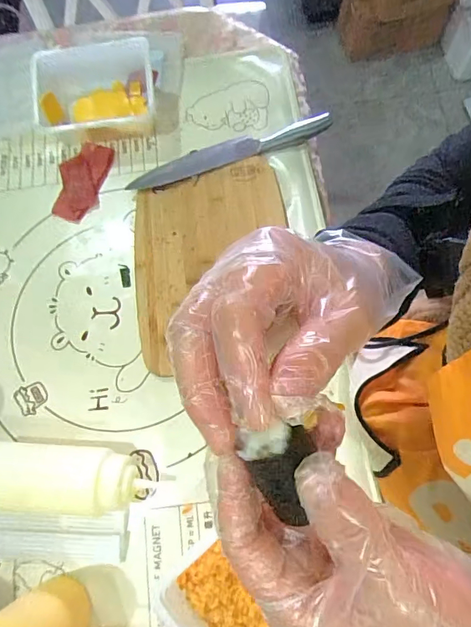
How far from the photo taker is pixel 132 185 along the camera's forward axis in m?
0.57

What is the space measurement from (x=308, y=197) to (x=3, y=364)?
1.439 feet

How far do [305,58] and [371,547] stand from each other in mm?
1778

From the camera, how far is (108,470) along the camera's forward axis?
1.450 ft

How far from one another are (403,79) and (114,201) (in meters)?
1.46

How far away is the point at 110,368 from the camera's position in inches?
20.12

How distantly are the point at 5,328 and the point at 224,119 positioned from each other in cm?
40.8

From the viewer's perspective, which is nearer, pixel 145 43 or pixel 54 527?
pixel 54 527

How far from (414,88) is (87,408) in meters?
1.58

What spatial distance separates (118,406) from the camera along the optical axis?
0.50 metres

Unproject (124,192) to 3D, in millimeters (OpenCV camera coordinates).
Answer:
(-149, -163, 569)

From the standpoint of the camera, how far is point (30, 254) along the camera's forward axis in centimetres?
56.0

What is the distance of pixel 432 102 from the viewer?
5.069 ft

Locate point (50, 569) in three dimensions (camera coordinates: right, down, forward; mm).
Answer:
(-197, 273, 452)

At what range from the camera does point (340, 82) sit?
1579 millimetres

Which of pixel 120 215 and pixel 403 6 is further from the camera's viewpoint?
pixel 403 6

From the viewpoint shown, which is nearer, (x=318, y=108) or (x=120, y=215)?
(x=120, y=215)

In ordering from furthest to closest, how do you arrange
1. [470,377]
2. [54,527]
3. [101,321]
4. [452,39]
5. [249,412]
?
[452,39], [101,321], [54,527], [470,377], [249,412]

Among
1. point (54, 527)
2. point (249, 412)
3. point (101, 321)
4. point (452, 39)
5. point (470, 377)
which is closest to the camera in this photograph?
point (249, 412)

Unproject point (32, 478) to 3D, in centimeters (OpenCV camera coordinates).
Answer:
(-20.6, 16.8, 43.0)

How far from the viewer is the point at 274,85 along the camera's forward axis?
2.014 feet

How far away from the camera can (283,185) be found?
0.56 meters
